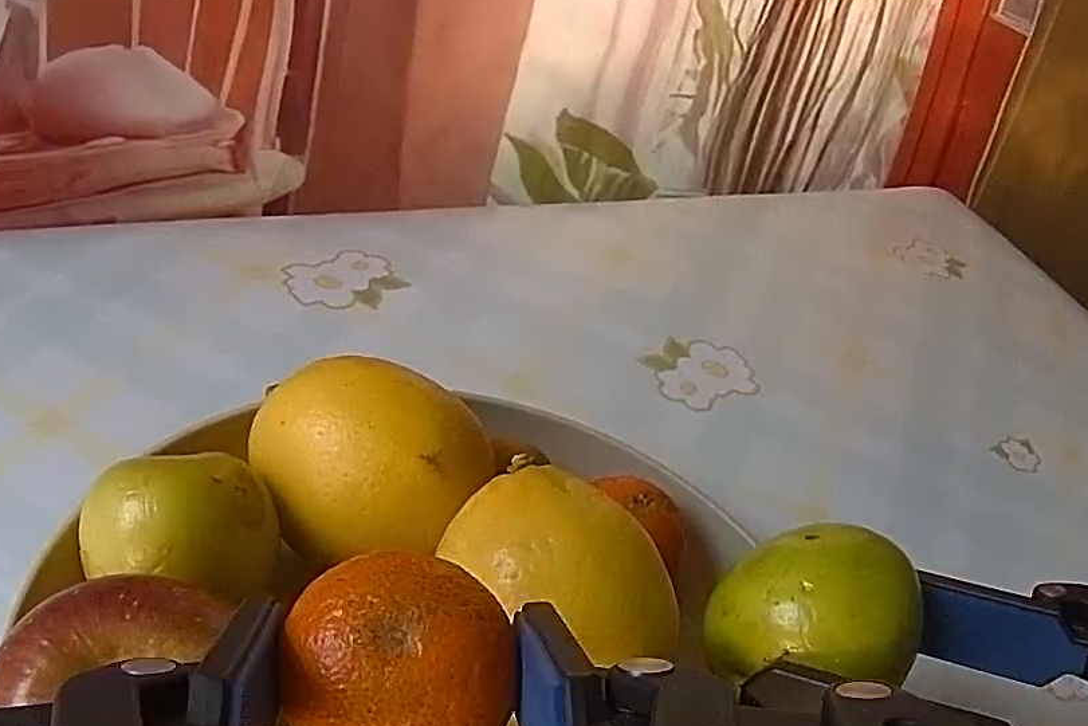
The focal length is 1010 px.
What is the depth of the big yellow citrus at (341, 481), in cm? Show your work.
True size ≈ 4.7 cm
Opposite edges: (292, 546), (423, 376)
Size in pixels = √((423 - 292)² + (546 - 376)²) = 215 px
Distance from the camera = focal length × true size / size in pixels = 1010 × 4.7 / 215 = 22.1 cm
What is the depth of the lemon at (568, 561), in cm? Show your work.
True size ≈ 5.0 cm
Opposite edges: (480, 487), (675, 652)
Size in pixels = √((675 - 480)² + (652 - 487)²) = 255 px
Distance from the camera = focal length × true size / size in pixels = 1010 × 5.0 / 255 = 19.8 cm
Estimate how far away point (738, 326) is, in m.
0.36
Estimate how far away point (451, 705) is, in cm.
12.8
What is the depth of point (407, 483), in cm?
21.0
